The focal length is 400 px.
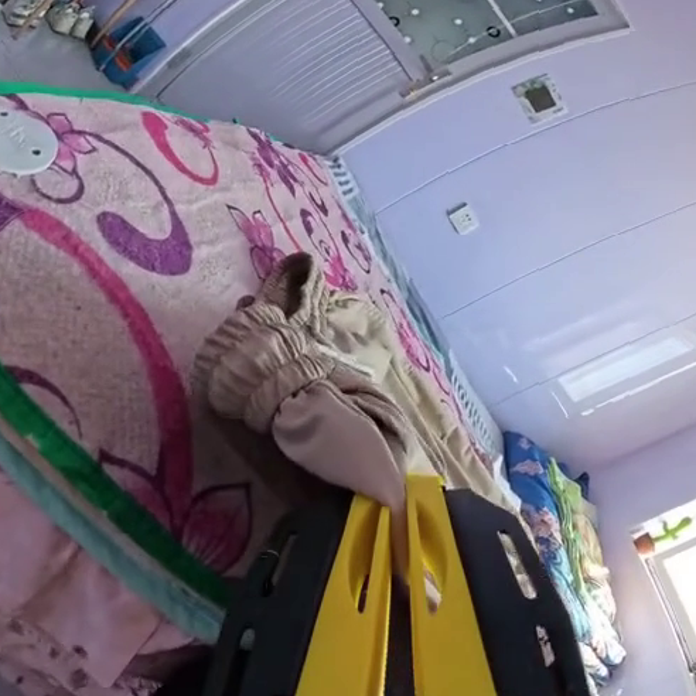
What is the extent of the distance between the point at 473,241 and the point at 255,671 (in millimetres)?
2136

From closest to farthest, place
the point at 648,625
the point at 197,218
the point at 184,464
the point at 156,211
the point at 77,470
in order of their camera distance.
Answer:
the point at 77,470
the point at 184,464
the point at 156,211
the point at 197,218
the point at 648,625

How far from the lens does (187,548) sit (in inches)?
9.11

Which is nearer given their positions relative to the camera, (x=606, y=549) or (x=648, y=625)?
(x=648, y=625)

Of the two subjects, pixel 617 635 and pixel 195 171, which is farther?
pixel 617 635

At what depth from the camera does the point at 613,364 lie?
209.7 cm

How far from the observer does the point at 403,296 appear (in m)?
1.58

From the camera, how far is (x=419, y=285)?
210.1cm

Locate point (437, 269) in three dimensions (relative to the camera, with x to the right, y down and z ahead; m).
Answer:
(0.453, -0.422, 2.071)

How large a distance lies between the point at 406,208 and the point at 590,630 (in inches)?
83.12

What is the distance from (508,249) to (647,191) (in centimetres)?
85.9

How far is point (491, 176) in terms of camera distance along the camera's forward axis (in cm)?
187.0

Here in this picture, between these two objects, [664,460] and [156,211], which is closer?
[156,211]

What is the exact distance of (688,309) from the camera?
6.190 feet

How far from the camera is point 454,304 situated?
2.12m

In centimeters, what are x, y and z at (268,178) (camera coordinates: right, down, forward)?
(-14.9, -31.4, 72.0)

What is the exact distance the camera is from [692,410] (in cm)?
208.9

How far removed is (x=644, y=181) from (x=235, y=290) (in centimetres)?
226.2

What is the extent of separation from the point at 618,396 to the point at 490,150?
5.455 ft

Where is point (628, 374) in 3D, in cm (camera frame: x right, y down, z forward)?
(172.8, 5.8, 209.9)

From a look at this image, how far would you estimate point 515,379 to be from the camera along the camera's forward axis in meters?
2.23

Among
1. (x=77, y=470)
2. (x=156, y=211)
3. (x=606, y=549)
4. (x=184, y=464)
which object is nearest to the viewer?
(x=77, y=470)

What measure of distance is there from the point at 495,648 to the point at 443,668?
0.036 feet
